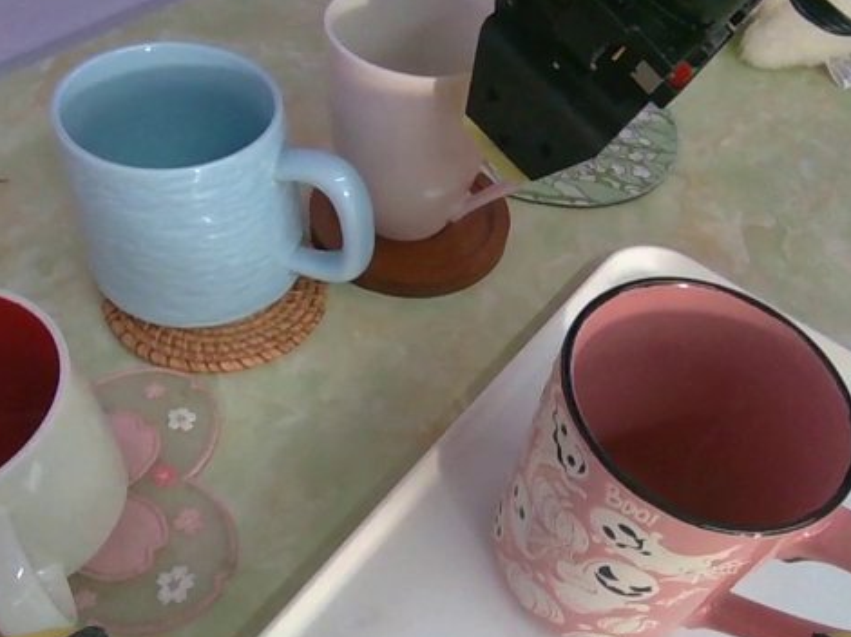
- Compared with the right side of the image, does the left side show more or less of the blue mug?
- more
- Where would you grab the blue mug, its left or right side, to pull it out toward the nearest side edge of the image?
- left
